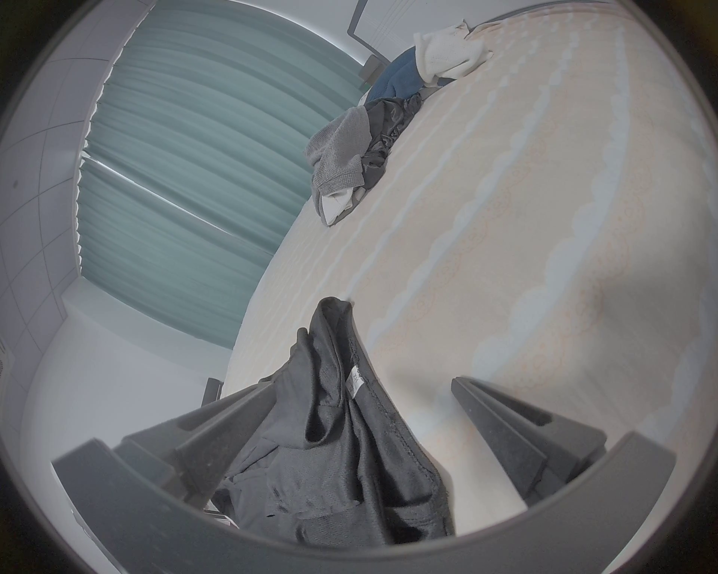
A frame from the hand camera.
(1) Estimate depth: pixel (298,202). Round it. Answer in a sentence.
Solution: It's roughly 146 cm from the lens.
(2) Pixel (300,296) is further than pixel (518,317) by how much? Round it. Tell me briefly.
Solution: By about 28 cm.
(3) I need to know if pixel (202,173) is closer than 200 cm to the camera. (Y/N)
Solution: Y
